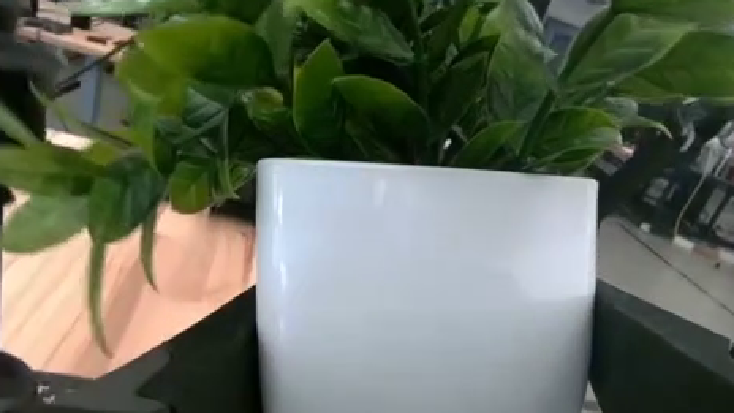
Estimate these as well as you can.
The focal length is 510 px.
The camera sees pixel (563, 263) at a depth of 3.3 inches.
Looking through the camera, pixel (546, 323) is about 3.2 inches away.
The estimated depth of pixel (204, 75) from the camera is 3.7 inches.
Relative to the camera, pixel (206, 367) sits at a depth of 2.8 inches.
